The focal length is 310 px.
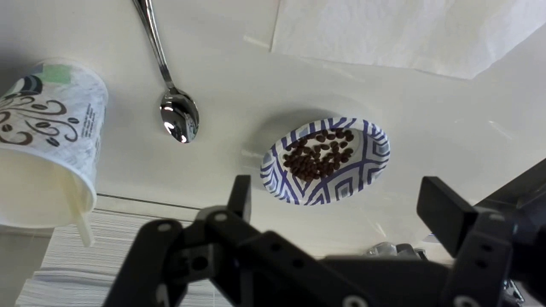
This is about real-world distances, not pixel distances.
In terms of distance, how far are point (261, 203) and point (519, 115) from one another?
1.155 feet

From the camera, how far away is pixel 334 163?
40.0 cm

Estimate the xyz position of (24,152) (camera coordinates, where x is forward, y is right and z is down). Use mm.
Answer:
(182, -146, -1)

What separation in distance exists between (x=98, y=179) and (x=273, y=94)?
0.238 meters

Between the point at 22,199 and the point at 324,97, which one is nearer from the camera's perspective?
the point at 22,199

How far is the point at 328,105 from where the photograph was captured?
1.099ft

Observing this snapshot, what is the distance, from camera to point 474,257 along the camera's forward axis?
0.287 feet

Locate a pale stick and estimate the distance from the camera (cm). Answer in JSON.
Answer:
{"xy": [81, 217], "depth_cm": 23.3}

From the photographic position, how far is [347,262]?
95 millimetres

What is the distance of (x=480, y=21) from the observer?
283mm

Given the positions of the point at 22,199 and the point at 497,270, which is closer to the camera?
the point at 497,270

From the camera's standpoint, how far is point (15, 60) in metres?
0.257

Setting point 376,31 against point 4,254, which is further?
point 4,254

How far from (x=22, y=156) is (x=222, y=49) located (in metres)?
0.163

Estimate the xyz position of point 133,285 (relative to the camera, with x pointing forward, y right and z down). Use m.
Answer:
(0.082, -0.037, 0.034)

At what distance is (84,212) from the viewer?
23.0cm

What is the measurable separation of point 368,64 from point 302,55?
0.224ft

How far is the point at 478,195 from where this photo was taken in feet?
1.722
